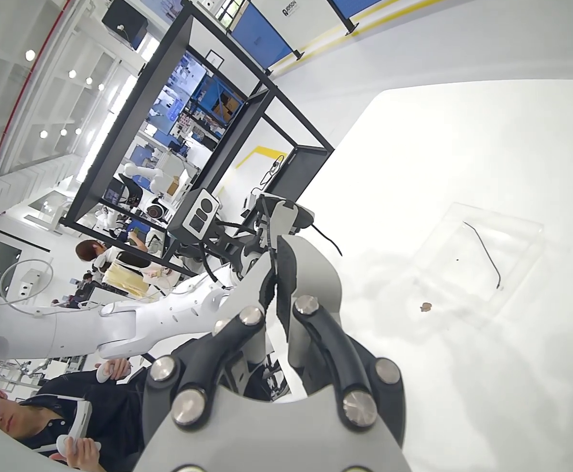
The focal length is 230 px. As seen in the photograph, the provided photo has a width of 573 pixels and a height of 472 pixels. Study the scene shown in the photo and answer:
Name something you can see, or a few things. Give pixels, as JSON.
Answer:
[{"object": "clear tray", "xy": [526, 236]}, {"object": "spare tie", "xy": [486, 254]}]

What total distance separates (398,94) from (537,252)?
1.455 ft

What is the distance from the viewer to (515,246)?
24.8 cm

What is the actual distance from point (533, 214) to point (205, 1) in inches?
208.85

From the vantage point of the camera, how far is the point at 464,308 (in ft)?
0.844

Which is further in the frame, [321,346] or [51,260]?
[51,260]

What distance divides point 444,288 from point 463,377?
9.6 cm

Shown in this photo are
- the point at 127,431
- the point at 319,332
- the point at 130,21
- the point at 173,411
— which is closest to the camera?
the point at 173,411

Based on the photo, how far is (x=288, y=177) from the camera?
114.0 cm

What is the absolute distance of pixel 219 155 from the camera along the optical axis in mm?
1069

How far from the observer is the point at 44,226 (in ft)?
12.805

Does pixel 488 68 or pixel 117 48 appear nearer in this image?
pixel 488 68

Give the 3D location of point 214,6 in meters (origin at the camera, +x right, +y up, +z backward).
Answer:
(-1.185, 3.762, -3.677)

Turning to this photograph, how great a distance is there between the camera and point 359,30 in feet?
8.738

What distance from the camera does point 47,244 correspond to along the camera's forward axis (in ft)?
12.510

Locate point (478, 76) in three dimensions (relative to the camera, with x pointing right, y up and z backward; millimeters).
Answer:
(1018, 842, -1180)

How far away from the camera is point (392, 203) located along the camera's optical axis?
0.400 meters

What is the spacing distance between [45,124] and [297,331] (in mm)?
6289
